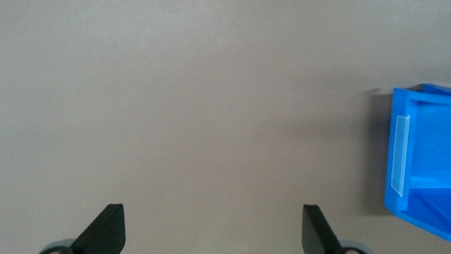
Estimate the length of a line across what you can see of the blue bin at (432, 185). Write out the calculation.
Actual size: about 26.0 cm
Edge pixels: (432, 85), (432, 233)
Size in pixels = 233 - 85 = 148 px
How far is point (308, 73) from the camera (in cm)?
60.1
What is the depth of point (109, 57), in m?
0.63
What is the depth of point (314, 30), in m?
0.58
